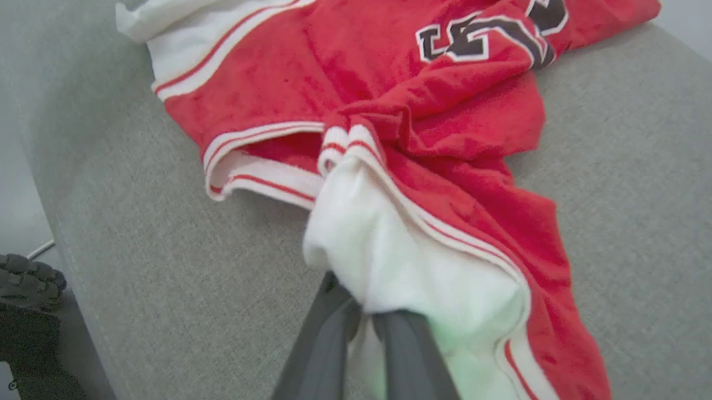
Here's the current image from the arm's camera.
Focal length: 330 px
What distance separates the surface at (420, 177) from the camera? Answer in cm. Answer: Its depth is about 15.8 centimetres.
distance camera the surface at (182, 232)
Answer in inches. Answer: 7.5 inches or so.
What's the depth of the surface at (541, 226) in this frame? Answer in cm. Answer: Somewhere near 15.4 centimetres.
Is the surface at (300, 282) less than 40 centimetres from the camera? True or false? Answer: True
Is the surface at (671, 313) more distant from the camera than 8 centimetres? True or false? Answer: True
